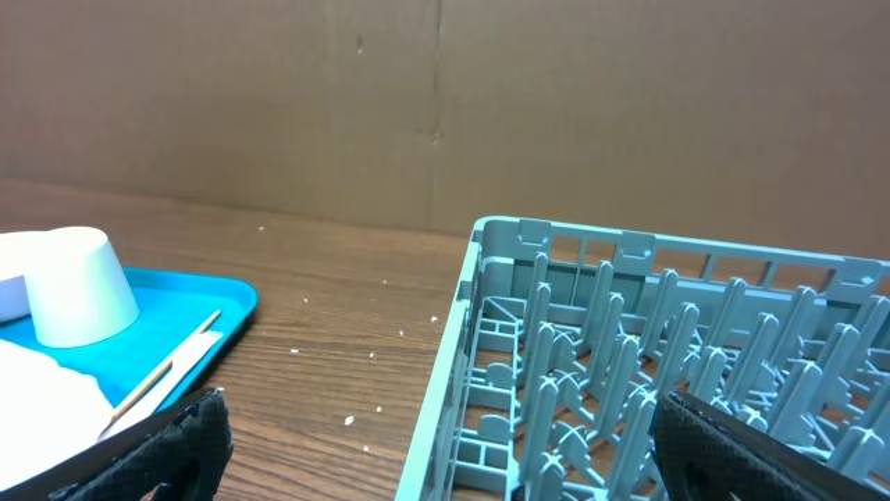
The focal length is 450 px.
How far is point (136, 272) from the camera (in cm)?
47.4
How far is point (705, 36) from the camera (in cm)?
49.2
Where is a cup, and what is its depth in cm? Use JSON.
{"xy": [81, 299], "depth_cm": 37.2}
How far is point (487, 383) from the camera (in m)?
0.362
